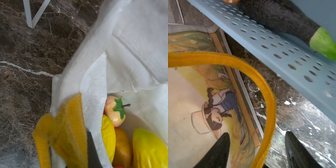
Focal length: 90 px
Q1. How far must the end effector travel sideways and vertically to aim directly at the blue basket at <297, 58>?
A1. right 41 mm and up 66 mm

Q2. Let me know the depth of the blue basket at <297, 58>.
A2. ~93 mm

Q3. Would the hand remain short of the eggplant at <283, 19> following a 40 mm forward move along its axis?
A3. yes

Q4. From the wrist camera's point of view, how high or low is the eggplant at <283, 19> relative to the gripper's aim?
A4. up 101 mm

